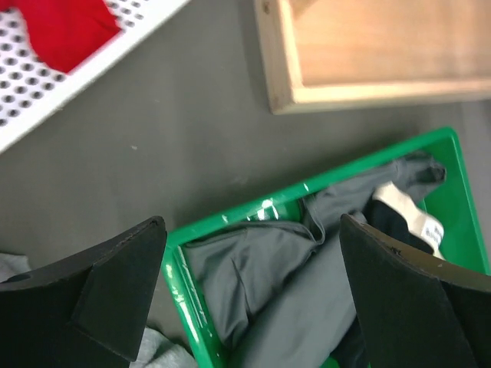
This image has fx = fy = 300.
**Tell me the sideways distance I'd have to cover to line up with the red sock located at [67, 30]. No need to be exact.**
Left 15 centimetres.

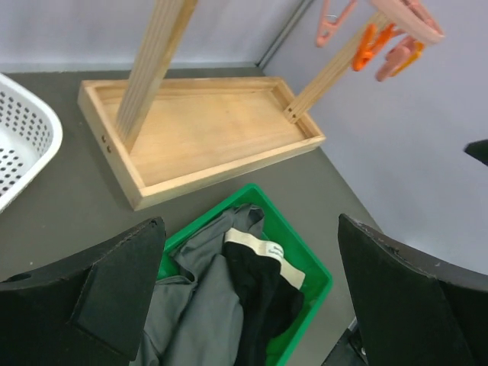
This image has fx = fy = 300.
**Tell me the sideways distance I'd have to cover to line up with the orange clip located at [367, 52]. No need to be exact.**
Right 14 centimetres.

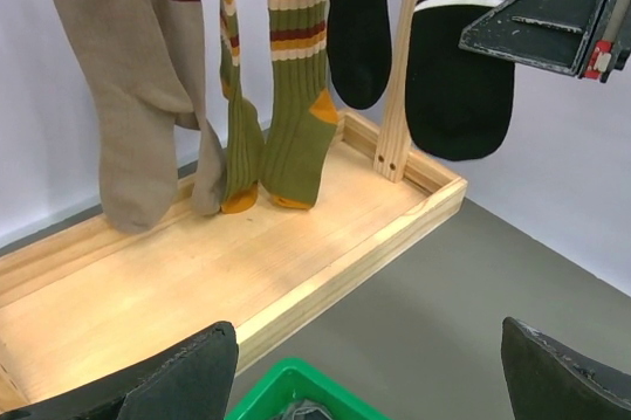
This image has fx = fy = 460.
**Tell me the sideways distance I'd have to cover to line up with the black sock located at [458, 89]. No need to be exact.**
Right 6 centimetres.

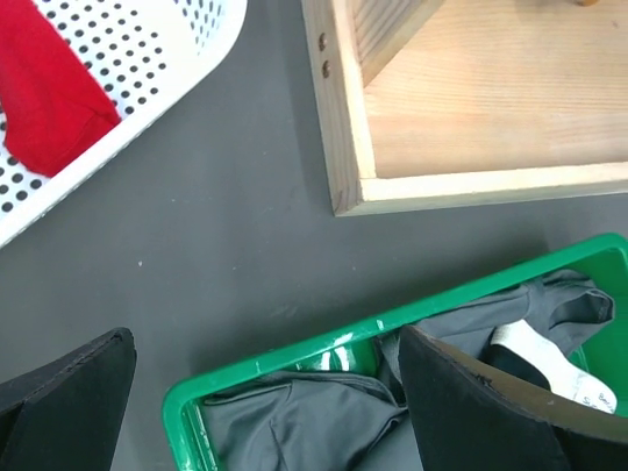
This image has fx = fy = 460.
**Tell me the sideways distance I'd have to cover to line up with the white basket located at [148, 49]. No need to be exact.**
Left 9 centimetres.

